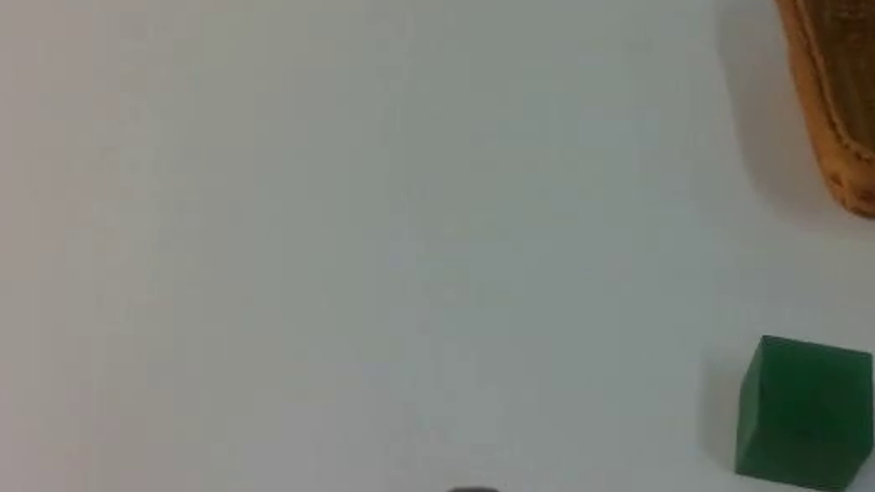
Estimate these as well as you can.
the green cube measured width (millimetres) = 61
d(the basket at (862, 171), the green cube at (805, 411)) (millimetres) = 137
